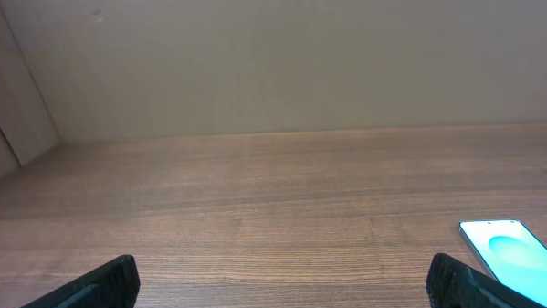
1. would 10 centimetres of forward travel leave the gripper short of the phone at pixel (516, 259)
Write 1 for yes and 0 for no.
1
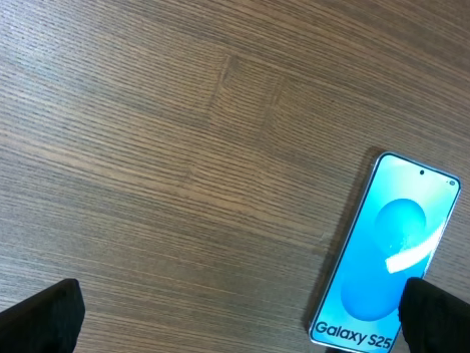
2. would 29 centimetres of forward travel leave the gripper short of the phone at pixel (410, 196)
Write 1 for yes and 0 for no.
0
